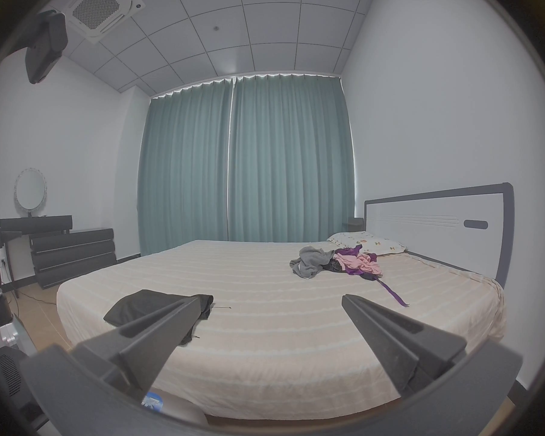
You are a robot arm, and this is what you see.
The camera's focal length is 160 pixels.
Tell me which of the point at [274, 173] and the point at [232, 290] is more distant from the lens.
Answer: The point at [274, 173] is the farther one.
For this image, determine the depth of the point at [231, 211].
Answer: The camera is 2.01m from the point at [231, 211].
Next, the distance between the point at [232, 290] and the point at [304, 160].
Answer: My estimate is 1.81m.
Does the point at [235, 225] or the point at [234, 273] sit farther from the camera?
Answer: It's the point at [235, 225].
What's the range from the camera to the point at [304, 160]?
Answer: The point at [304, 160] sits about 1.95m away.
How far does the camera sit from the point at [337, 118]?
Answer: Somewhere near 1.91m.
